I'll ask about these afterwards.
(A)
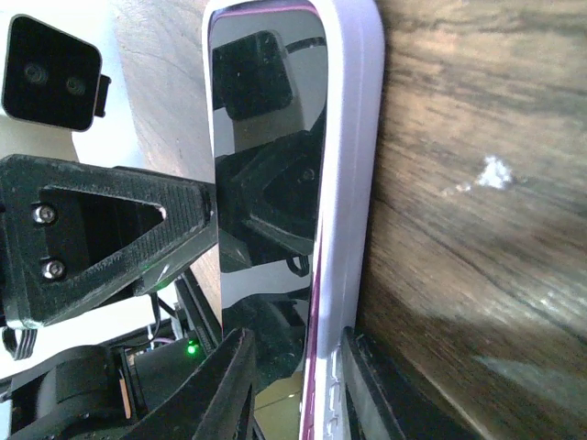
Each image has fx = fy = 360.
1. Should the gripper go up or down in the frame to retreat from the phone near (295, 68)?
Down.
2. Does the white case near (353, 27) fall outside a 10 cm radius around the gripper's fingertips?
No.
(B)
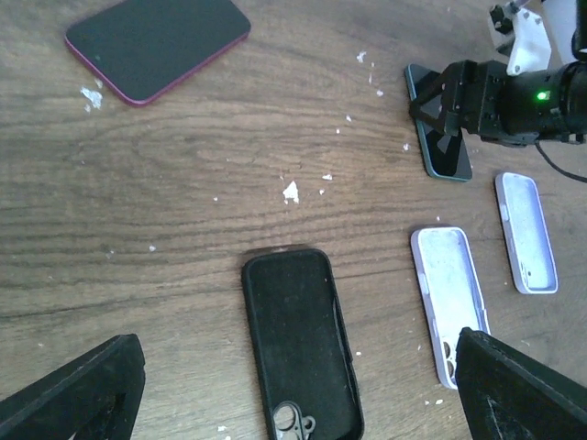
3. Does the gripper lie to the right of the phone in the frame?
Yes.
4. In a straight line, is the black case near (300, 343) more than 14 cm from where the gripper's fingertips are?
Yes.
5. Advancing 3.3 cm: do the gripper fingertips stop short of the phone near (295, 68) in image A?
No.
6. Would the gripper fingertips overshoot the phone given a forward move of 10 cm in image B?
No.
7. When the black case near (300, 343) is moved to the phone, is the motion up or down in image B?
Up.
